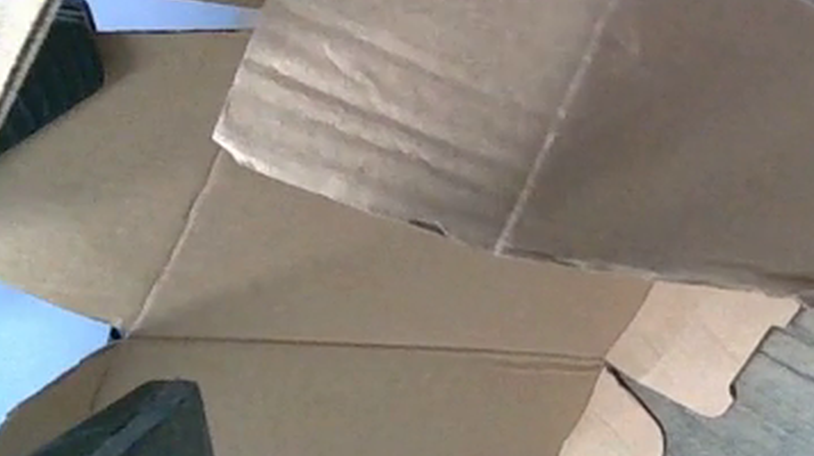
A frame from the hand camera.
How far must the jaws travel forward to reach the level of the paper box @ (495, 60)? I need it in cm. Return JSON.
=> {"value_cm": 3.2}
Please state the horizontal and vertical adjustment that aligns the gripper's axis with the paper box @ (495, 60). I need it in cm. Return JSON. Count left and up as positive.
=> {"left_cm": 0.4, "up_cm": 3.0}
